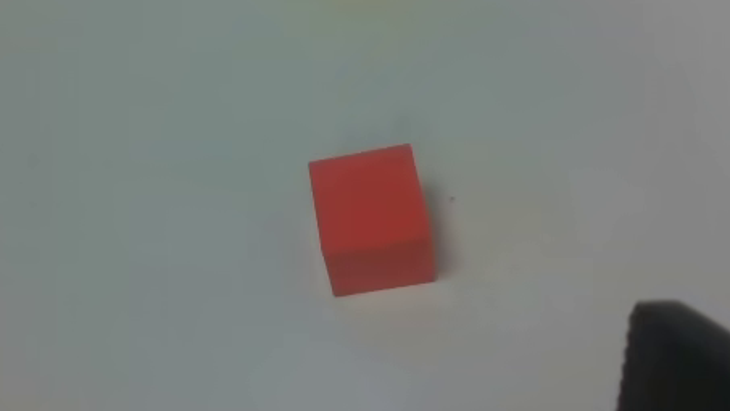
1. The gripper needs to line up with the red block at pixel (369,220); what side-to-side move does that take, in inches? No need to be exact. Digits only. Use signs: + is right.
2
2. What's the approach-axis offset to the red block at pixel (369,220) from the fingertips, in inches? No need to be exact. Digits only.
9
